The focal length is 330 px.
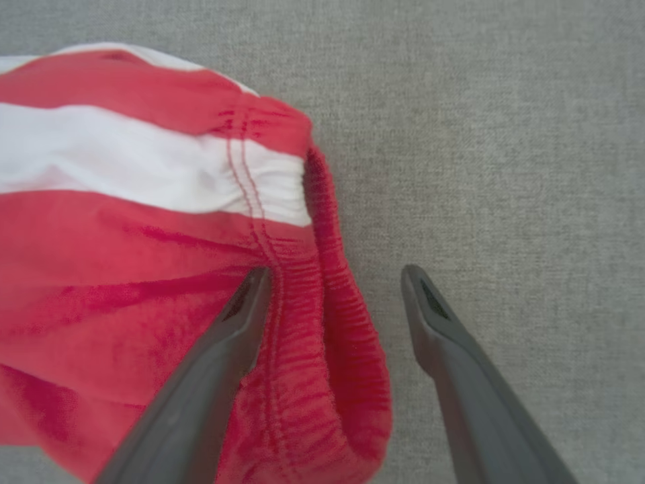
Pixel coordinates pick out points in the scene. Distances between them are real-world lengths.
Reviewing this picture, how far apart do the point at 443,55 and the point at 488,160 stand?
0.040 metres

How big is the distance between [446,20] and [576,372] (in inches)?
5.02

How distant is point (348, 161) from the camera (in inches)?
4.57

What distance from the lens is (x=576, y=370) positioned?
0.098 m

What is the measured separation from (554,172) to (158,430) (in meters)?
0.129

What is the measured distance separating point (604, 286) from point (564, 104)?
0.061 meters

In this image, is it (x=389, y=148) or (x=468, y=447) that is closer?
(x=468, y=447)

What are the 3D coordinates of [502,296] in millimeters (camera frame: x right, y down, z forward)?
(60, 18, 103)

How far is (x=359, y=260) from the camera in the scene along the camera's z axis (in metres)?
0.113

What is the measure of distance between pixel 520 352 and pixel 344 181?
8.3cm

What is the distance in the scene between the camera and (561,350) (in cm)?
9.9

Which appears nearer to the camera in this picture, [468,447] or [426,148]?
[468,447]

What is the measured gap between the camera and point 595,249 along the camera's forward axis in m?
0.099

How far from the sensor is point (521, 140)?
10.6 cm

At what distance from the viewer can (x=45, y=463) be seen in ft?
0.449

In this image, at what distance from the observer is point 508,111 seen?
107mm

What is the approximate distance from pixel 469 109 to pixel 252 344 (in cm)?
10.2

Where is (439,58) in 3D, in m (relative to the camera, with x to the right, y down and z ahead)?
(0.040, -0.063, 0.113)

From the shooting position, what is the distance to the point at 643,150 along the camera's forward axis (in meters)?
0.098

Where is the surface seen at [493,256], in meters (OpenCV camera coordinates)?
(0.057, 0.005, 0.105)

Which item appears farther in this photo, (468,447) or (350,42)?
(350,42)
